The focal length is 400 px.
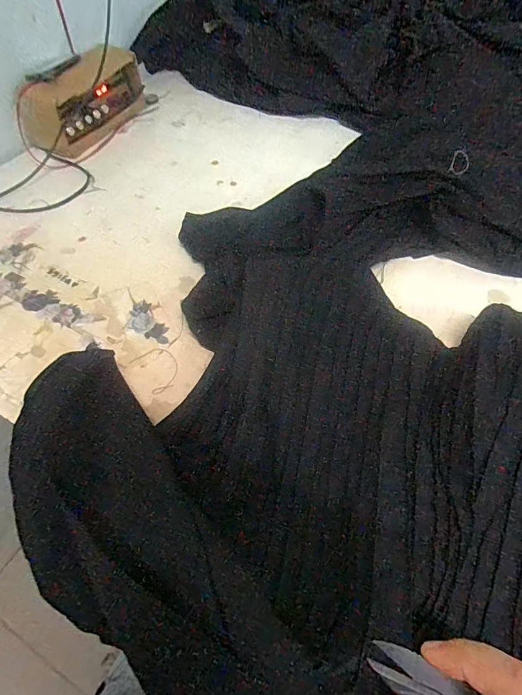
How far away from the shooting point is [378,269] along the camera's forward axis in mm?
446

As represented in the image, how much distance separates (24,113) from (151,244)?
0.27m

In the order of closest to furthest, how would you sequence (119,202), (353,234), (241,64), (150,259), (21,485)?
(21,485), (353,234), (150,259), (119,202), (241,64)

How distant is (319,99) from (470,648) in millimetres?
710

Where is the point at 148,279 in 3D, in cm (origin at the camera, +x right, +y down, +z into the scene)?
(-12.6, -7.7, 45.0)

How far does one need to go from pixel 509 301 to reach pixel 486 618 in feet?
0.99

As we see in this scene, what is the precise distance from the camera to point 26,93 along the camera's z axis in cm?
52.2

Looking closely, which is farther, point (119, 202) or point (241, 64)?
point (241, 64)

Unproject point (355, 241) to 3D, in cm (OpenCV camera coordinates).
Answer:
(9.8, -11.0, 41.5)

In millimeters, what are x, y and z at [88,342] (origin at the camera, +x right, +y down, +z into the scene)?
(-172, -5, 401)

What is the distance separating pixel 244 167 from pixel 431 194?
260 millimetres

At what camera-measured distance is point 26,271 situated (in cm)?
45.8

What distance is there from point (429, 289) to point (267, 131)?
0.36m

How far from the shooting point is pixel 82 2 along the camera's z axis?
56.7 centimetres

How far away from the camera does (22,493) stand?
283 mm

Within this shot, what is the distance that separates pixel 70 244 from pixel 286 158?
1.043 feet

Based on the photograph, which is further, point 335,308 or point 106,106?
point 106,106

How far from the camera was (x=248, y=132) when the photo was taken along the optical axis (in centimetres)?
61.5

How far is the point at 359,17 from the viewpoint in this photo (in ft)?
1.95

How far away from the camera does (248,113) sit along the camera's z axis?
643 mm

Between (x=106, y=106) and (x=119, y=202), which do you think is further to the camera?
(x=106, y=106)

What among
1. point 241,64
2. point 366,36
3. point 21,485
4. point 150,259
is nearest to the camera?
point 21,485

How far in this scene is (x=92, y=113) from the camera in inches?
23.07
